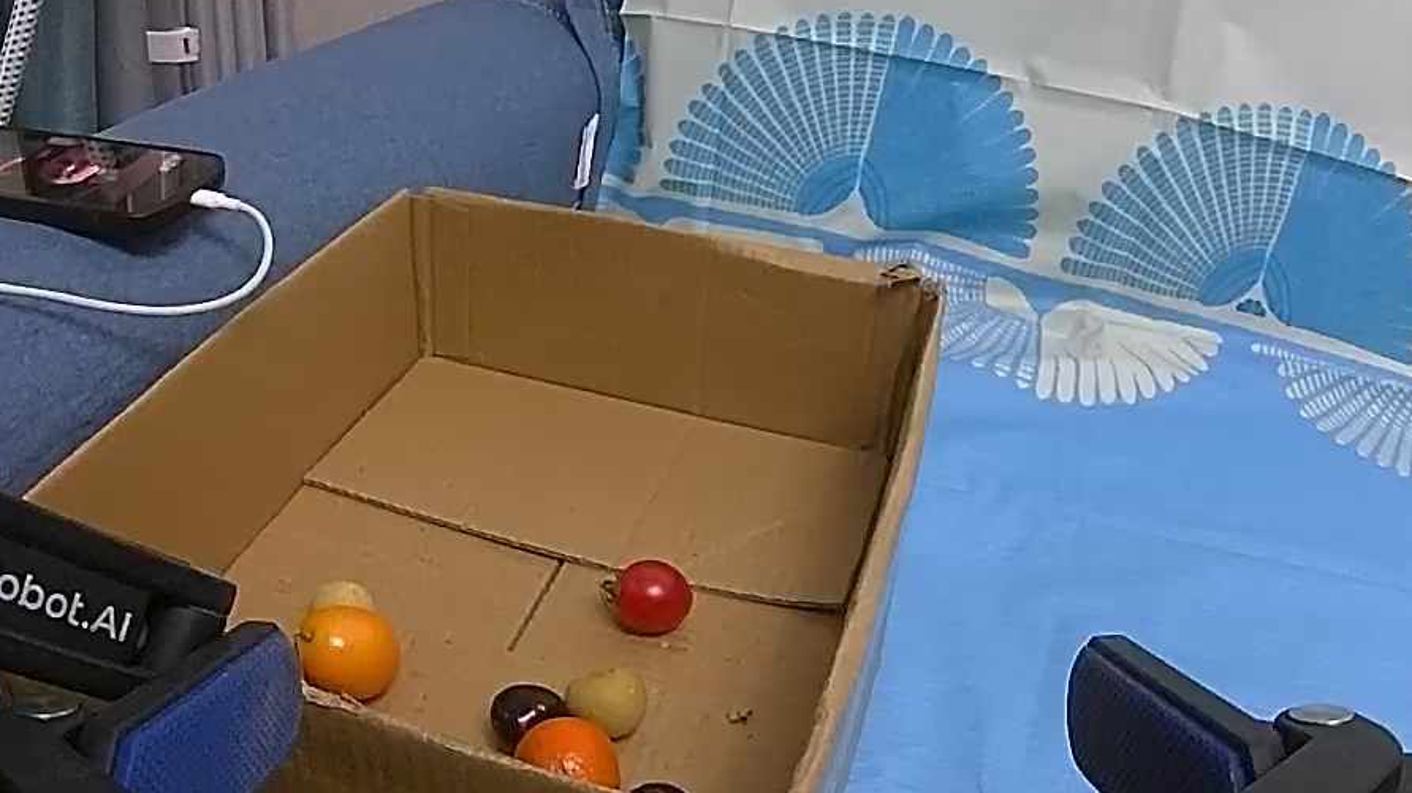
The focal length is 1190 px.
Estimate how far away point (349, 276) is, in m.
0.569
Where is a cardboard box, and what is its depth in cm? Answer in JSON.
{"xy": [489, 404], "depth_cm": 62.4}
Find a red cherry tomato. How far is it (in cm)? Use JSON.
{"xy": [648, 597], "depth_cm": 47.3}
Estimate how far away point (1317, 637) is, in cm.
52.0
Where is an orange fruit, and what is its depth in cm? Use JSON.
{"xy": [349, 646], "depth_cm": 41.7}
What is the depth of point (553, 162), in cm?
80.1
